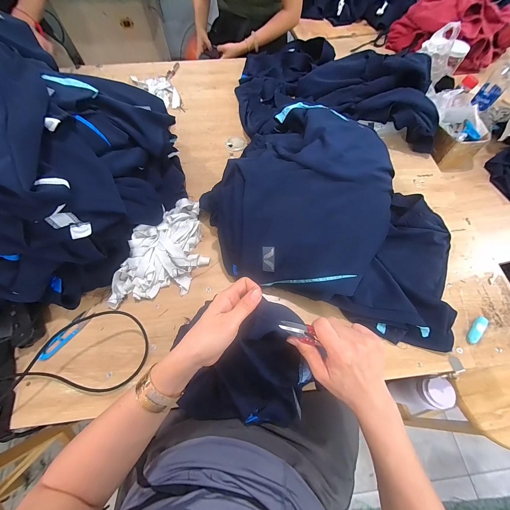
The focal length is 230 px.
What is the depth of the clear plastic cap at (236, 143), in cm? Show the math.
Edge pixels: (224, 144), (247, 144)
Real size ≈ 7.4 cm
Apparent size = 247 − 224 = 23 px
Depth = focal length × real size ÷ apparent size = 230 × 7.4 ÷ 23 = 74.0 cm
